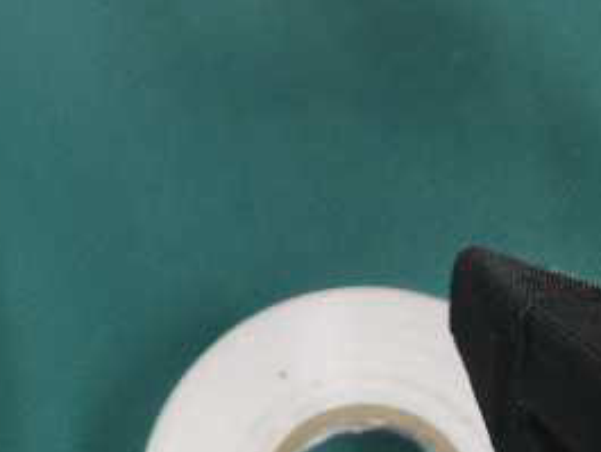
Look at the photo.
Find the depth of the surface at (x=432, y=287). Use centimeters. 26.5 cm
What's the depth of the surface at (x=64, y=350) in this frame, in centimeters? 26.3 cm
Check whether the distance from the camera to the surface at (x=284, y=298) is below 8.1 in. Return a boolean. false
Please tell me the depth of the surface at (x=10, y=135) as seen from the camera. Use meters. 0.271 m
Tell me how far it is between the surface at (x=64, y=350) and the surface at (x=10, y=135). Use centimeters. 4.3 cm
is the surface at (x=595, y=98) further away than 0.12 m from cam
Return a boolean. true
